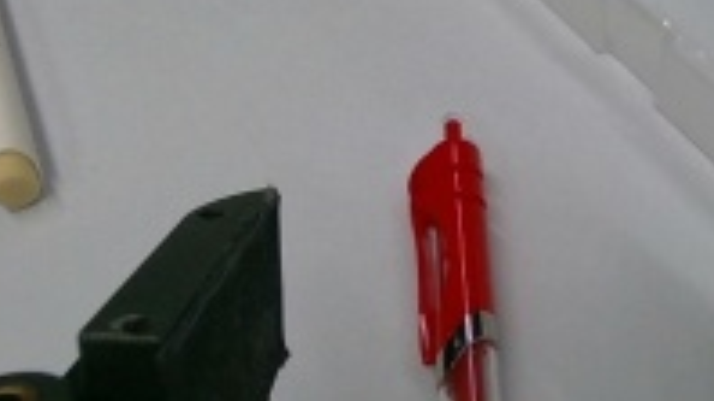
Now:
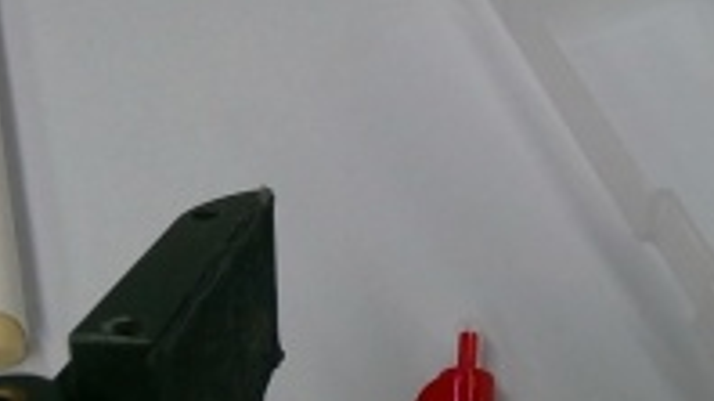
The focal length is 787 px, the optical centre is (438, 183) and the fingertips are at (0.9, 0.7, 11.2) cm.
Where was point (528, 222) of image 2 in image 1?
[497, 51]
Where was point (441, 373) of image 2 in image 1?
[434, 148]
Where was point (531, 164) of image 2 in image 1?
[495, 12]
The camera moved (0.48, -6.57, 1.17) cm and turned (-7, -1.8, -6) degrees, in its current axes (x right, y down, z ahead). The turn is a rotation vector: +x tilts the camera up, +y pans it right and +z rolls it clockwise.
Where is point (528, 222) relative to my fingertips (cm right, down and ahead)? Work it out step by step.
In image 1: (497, 51)
Lens distortion: small
Corrected for the turn = (497, 51) rotated by (7, 1.8, 6) degrees = (543, -42)
Shift in y = -42 − 222 = -264 px
Pixels from centre = -42 − 183 = -225 px
Depth = (focal length × move down − pixels from centre × move ahead) / shift = (787 × (-6.57) − (-225) × 1.17) / (-264) = (-5170.59 − (-263.25)) / (-264) = -4907.34 / (-264) = 18.6 cm
Right of the camera = (x − centre x) × depth / focal length = (528 − 438) × 18.6 / 787 = 2.1 cm
Down from the camera = (y − centre y) × depth / focal length = (222 − 183) × 18.6 / 787 = 0.9 cm
Offset = (right, down, depth) − fingertips = (2.1, 0.9, 18.6) − (0.9, 0.7, 11.2) = (1.2, 0.2, 7.4) cm
If I closed now, would that point be between the fingertips? no
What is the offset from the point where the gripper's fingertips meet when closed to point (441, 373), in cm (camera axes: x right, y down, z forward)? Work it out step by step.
In image 1: (434, 148)
Lens distortion: small
Corrected for the turn = (434, 148) rotated by (7, 1.8, 6) degrees = (468, 52)
Shift in y = 52 − 373 = -321 px
Pixels from centre = 52 − 183 = -131 px
Depth = (focal length × move down − pixels from centre × move ahead) / shift = (787 × (-6.57) − (-131) × 1.17) / (-321) = (-5170.59 − (-153.27)) / (-321) = -5017.32 / (-321) = 15.6 cm
Right of the camera = (x − centre x) × depth / focal length = (441 − 438) × 15.6 / 787 = 0.1 cm
Down from the camera = (y − centre y) × depth / focal length = (373 − 183) × 15.6 / 787 = 3.8 cm
Offset = (right, down, depth) − fingertips = (0.1, 3.8, 15.6) − (0.9, 0.7, 11.2) = (-0.8, 3.1, 4.4) cm
If I closed now, would that point be between the fingertips? no
